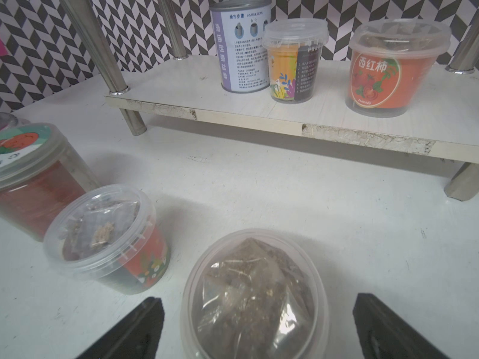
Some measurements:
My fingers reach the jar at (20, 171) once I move 18.9 centimetres left, 2.6 centimetres up and 8.7 centimetres forward.
